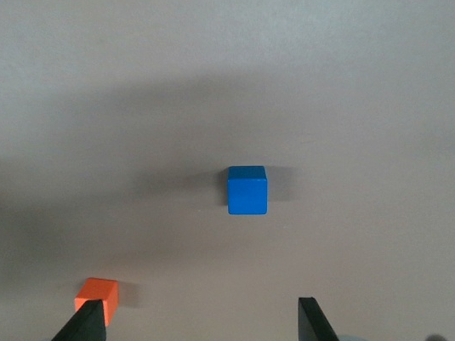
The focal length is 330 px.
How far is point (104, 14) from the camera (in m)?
0.387
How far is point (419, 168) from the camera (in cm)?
43.7
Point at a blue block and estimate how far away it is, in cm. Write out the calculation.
Pixel: (247, 182)
Endpoints: (247, 166), (247, 214)
Span in the image = 214 - 166 = 48 px
Real span: about 6.4 cm
Distance = focal length * real span / span in the image = 330 * 6.4 / 48 = 44.0 cm
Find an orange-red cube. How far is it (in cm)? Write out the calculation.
Pixel: (97, 288)
Endpoints: (81, 288), (116, 306)
Span in the image = sqrt((116 - 81)^2 + (306 - 288)^2) = 39 px
Real span: about 6.1 cm
Distance = focal length * real span / span in the image = 330 * 6.1 / 39 = 51.6 cm
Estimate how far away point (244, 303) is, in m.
0.536
